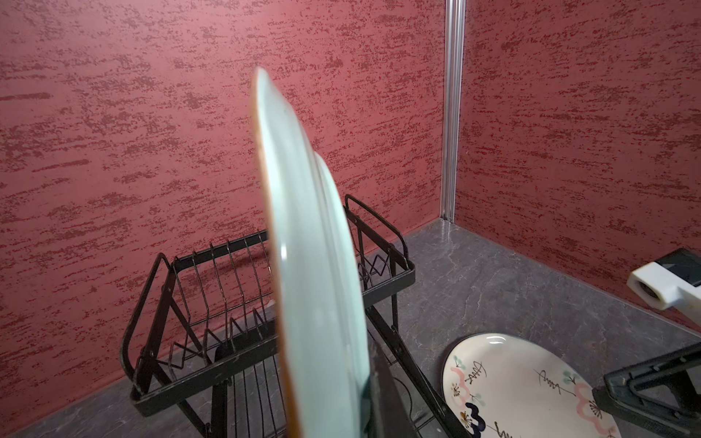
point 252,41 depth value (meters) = 0.434
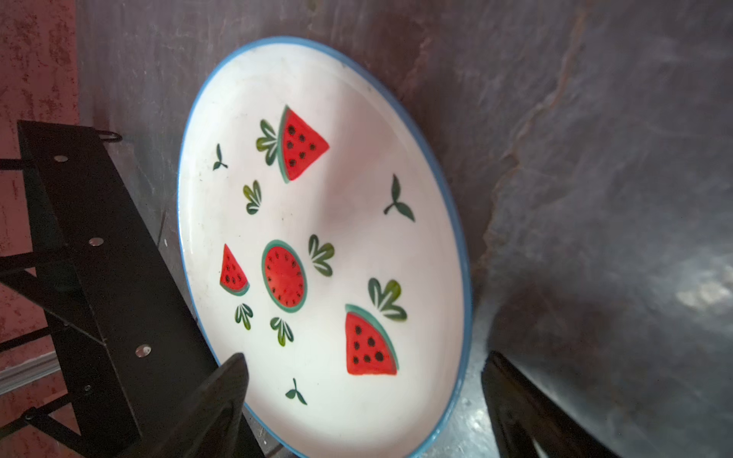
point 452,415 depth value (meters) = 0.115
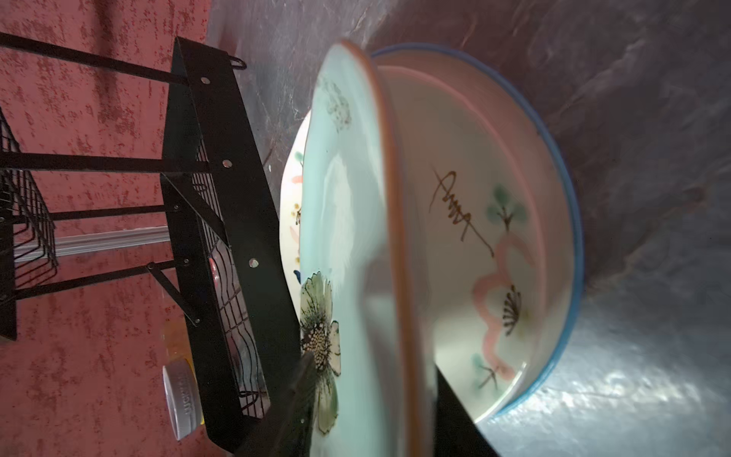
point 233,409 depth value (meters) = 0.391
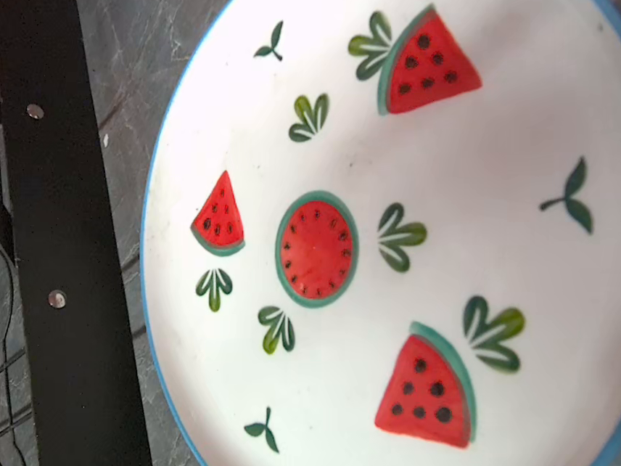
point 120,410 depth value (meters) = 0.215
